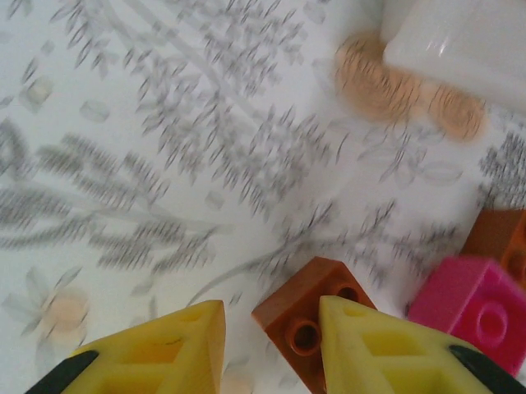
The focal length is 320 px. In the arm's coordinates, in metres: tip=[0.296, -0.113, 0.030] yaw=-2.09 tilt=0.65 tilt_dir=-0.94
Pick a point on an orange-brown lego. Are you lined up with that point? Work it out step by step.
Orange-brown lego: pixel (288, 315)
Where the gripper would land if lowered straight down: (271, 314)
Gap right in the image: about 0.004 m
Gap up in the image: about 0.000 m
Image right, in the arm's axes = (cos(yaw), sin(yaw)) = (cos(-2.09), sin(-2.09)) = (-0.496, -0.868)
Image up, in the arm's axes = (-sin(yaw), cos(yaw)) = (0.868, -0.496)
Move = gap right * image right + gap up * image up = 0.004 * (-0.496, -0.868) + 0.000 * (0.868, -0.496) = (-0.002, -0.003) m
Goal = tip + move = (0.296, -0.113) + (-0.002, -0.003) = (0.294, -0.116) m
Distance to move = sqrt((-0.002)^2 + (-0.003)^2) = 0.004 m
Lined up (within 0.02 m)? 0.004 < 0.02, so yes
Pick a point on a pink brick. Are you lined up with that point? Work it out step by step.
Pink brick: pixel (468, 300)
Where the gripper would land if lowered straight down: (271, 314)
Gap right in the image: about 0.065 m
Gap up in the image: about 0.000 m
Image right, in the arm's axes = (cos(yaw), sin(yaw)) = (cos(-2.09), sin(-2.09)) = (-0.496, -0.868)
Image up, in the arm's axes = (-sin(yaw), cos(yaw)) = (0.868, -0.496)
Move = gap right * image right + gap up * image up = 0.065 * (-0.496, -0.868) + 0.000 * (0.868, -0.496) = (-0.032, -0.056) m
Goal = tip + move = (0.296, -0.113) + (-0.032, -0.056) = (0.264, -0.169) m
Distance to move = sqrt((-0.032)^2 + (-0.056)^2) = 0.064 m
Lined up (within 0.02 m)? 0.064 >= 0.02, so no
